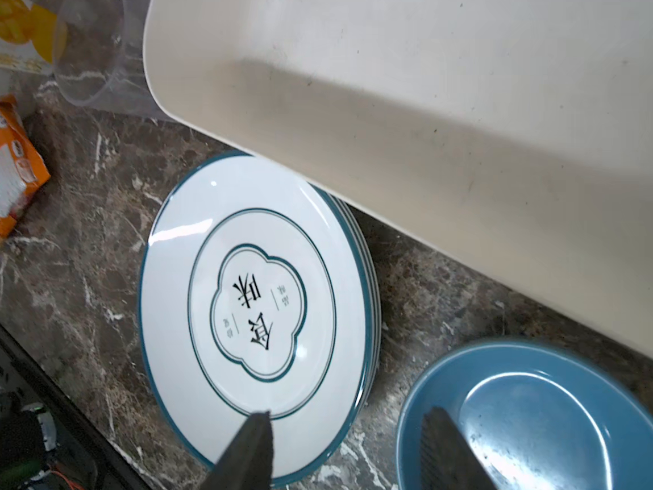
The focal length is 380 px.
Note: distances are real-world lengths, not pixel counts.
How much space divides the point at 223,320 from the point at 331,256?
0.106 m

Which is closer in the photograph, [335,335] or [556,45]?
[556,45]

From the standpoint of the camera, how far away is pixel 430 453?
8.5 centimetres

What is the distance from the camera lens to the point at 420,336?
23.3cm

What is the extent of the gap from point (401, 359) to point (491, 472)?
70 mm

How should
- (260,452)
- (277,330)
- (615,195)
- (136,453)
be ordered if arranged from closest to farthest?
(260,452), (615,195), (277,330), (136,453)

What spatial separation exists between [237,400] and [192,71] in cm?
21.9

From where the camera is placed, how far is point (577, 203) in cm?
18.2

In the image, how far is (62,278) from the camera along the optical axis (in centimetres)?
43.7

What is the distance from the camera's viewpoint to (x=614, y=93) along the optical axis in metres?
0.171

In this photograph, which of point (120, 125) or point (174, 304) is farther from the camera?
point (120, 125)

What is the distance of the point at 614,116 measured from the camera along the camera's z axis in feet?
0.563

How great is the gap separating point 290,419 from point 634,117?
9.80 inches

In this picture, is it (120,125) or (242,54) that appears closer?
(242,54)

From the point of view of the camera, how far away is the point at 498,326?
0.208 m

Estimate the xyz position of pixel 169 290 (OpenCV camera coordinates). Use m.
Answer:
(-0.123, 0.033, 0.315)

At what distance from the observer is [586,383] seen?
0.525 feet

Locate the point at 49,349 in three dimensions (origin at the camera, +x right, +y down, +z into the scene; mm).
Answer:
(-306, 107, 453)

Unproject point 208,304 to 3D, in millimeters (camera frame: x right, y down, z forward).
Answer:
(-90, 42, 304)

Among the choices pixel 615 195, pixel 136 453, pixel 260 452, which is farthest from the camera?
pixel 136 453

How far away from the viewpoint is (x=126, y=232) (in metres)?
0.379

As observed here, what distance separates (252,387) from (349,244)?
13.2 cm

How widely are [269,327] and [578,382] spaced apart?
182mm
